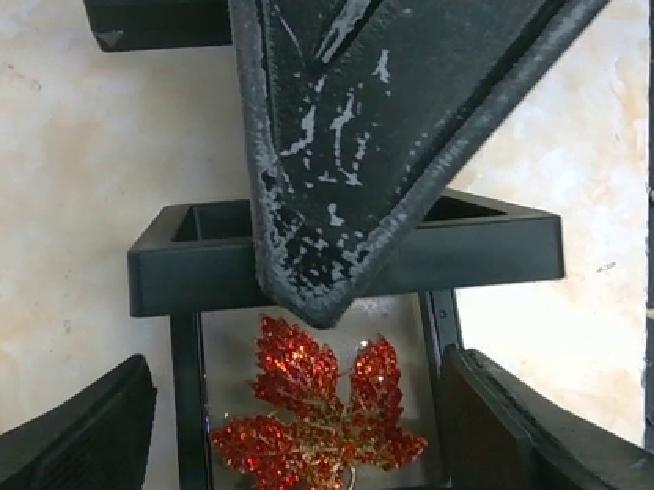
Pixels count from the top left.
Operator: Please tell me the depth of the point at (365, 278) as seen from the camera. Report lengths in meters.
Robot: Estimated at 0.097 meters.
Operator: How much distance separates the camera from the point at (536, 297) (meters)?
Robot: It's 0.185 meters away.
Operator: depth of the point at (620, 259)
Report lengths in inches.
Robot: Roughly 7.5 inches.
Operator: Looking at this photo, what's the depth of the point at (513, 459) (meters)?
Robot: Somewhere near 0.101 meters.
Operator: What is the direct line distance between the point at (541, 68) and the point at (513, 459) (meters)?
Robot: About 0.056 meters apart.
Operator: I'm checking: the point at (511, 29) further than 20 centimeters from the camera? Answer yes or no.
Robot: No.
